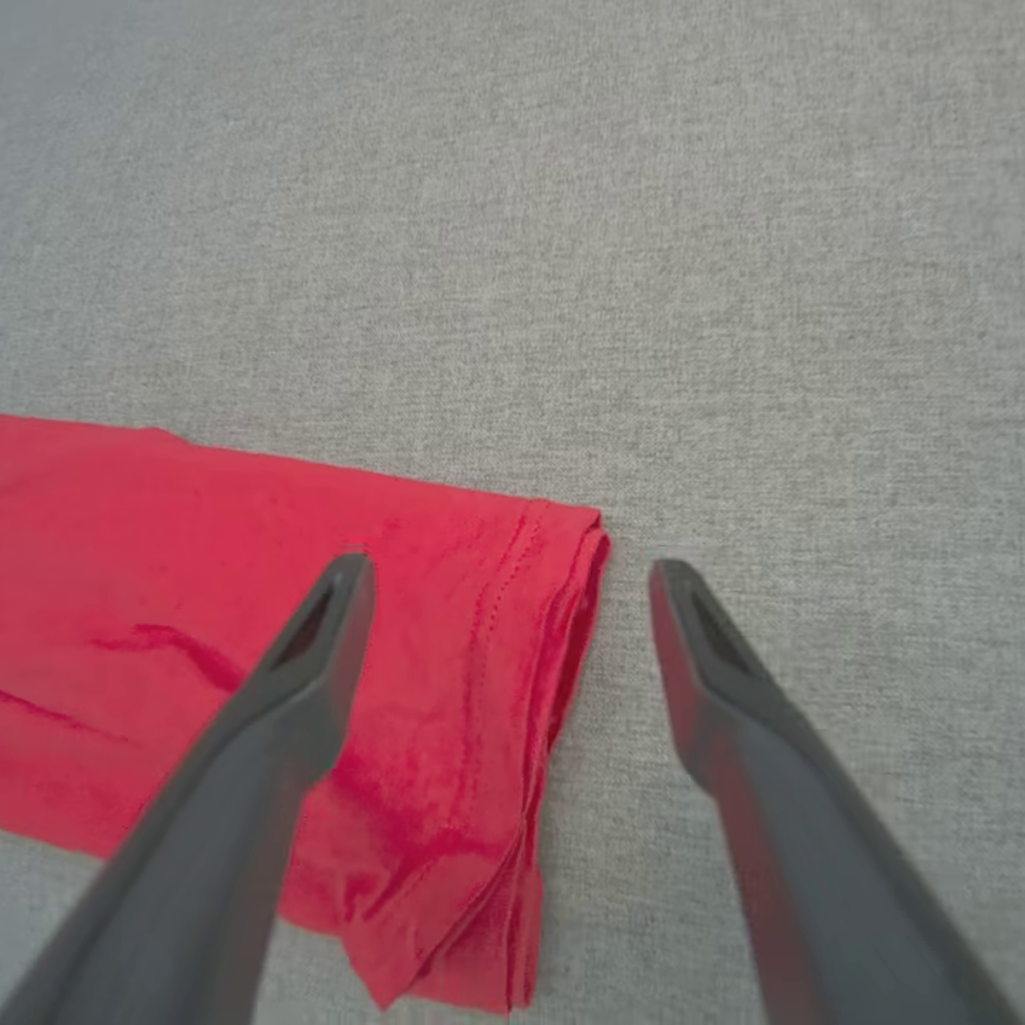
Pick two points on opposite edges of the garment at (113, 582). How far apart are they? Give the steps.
True span ≈ 13.3 cm
Opposite edges: (65, 846), (141, 430)
Span in pixels = √((141 − 65)² + (846 − 430)²) = 423 px
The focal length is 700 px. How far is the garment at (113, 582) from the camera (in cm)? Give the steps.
Distance = focal length × true span / span in pixels = 700 × 13.3 / 423 = 22.0 cm
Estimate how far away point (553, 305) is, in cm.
20.2
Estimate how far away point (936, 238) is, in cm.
17.4
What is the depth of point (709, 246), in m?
0.192
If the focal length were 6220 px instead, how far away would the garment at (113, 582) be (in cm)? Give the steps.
Distance = focal length × true span / span in pixels = 6220 × 13.3 / 423 = 195.6 cm
